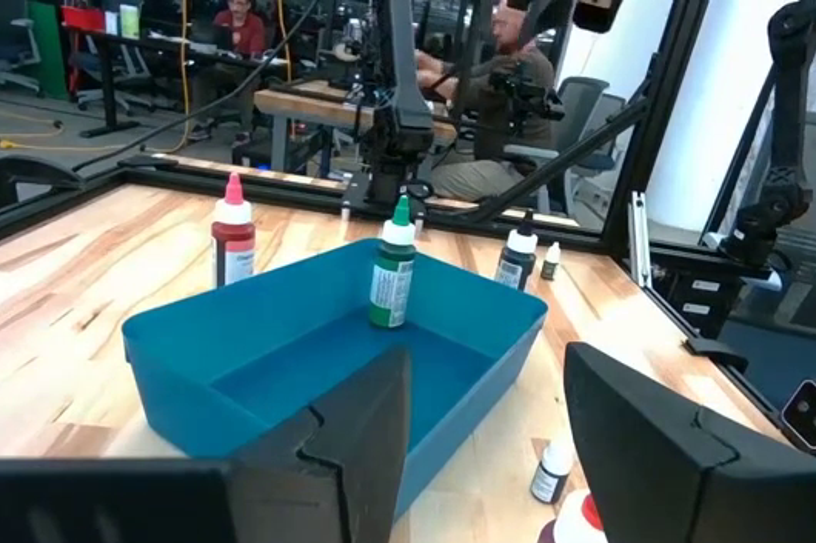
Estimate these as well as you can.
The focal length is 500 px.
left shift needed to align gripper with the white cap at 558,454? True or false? False.
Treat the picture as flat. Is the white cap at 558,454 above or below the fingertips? Below.
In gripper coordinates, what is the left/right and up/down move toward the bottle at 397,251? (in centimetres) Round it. Left 5 centimetres, then down 7 centimetres.
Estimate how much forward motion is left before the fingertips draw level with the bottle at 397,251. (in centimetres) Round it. About 32 centimetres.
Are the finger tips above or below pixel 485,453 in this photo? Above.
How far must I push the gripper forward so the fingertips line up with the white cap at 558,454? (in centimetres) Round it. About 15 centimetres.
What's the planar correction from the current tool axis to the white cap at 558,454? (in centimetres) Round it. Right 6 centimetres, then down 14 centimetres.
